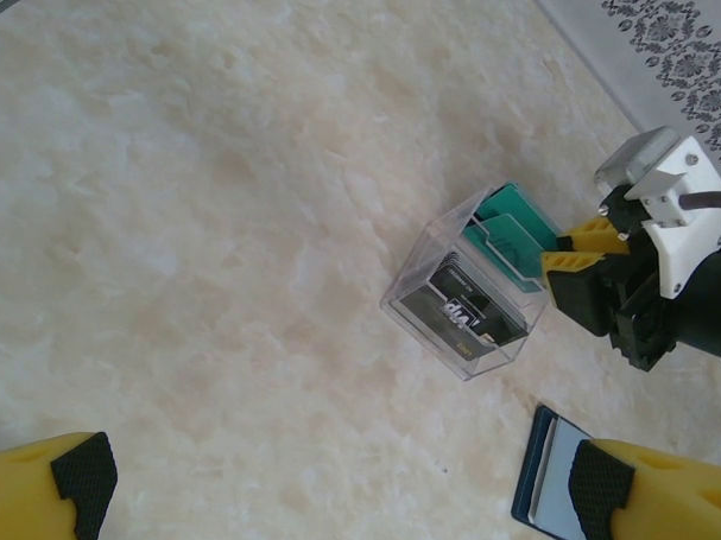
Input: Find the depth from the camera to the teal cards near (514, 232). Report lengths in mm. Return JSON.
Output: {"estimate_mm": 374}
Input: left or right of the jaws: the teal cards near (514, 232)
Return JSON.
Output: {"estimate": "right"}
